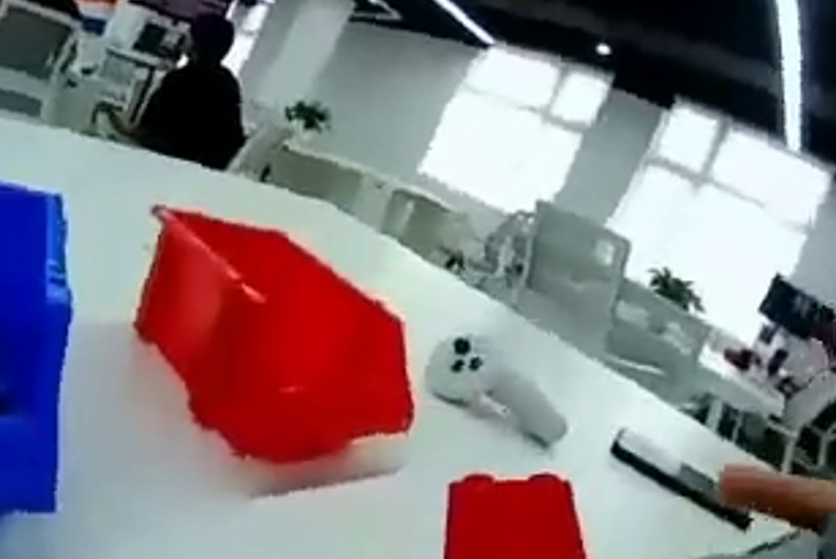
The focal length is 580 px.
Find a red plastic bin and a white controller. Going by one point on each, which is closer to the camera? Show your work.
Red plastic bin: at (319, 334), depth: about 35.5 cm
White controller: at (467, 374), depth: about 47.5 cm
Comparison: 35.5 < 47.5
Closer to the camera: red plastic bin
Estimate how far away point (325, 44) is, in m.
5.12
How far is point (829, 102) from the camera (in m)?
3.24
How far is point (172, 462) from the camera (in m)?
0.23
